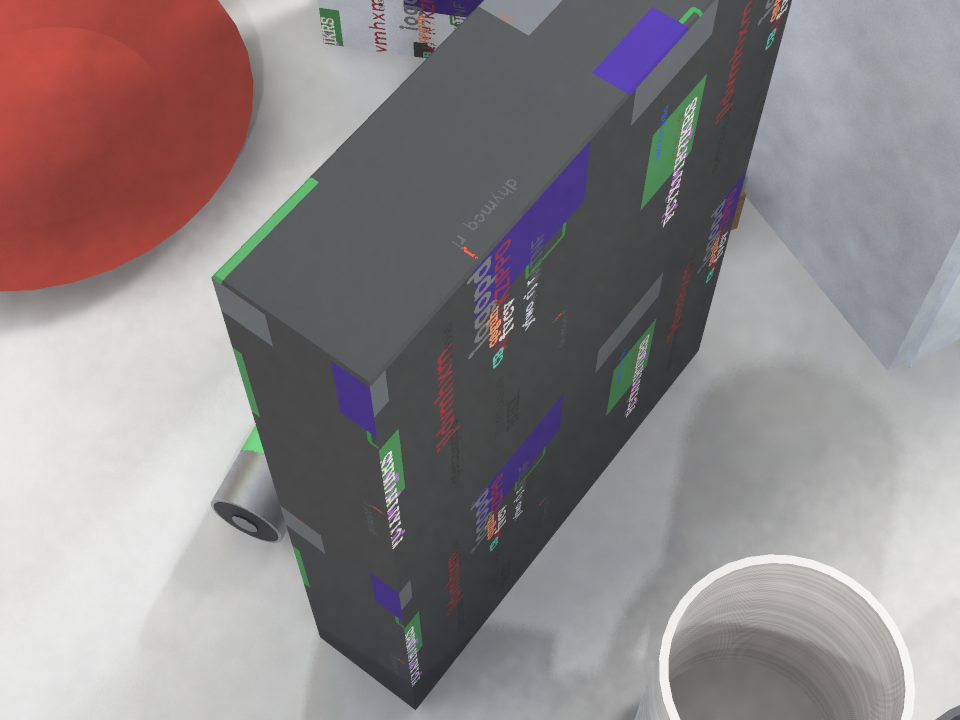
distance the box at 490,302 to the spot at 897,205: 27.0 cm
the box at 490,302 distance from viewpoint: 39.1 cm
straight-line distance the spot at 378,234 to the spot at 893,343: 35.1 cm
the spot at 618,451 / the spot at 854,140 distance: 16.2 cm
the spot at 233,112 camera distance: 71.8 cm
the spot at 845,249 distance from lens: 65.5 cm
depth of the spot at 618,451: 65.1 cm
